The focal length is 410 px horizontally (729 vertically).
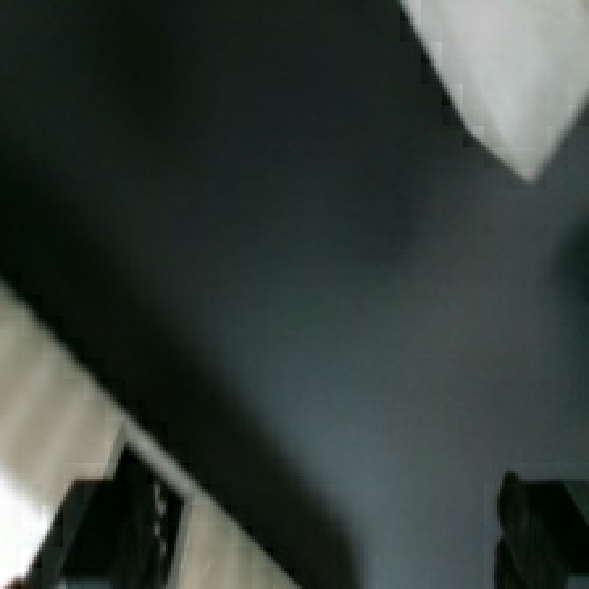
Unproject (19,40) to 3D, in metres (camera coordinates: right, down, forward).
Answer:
(-0.069, -0.035, 0.103)

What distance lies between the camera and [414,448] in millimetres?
132

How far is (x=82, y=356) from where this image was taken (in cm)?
12.2

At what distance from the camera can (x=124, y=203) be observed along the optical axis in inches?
4.44

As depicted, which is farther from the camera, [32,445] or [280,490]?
[280,490]

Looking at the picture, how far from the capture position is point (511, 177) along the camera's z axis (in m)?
0.11

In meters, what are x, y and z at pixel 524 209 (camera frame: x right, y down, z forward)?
(0.063, -0.013, 0.116)

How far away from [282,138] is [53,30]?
0.191 ft

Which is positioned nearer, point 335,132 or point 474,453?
point 335,132

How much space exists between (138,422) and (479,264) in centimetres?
10.5

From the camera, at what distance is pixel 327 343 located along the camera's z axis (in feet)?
0.41

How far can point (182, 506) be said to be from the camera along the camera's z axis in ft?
0.41

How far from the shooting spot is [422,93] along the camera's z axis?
10.9cm

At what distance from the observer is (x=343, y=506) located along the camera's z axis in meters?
0.14

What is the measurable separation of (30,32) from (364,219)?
0.293 feet

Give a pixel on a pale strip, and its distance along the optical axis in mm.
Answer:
(53, 422), 111 mm
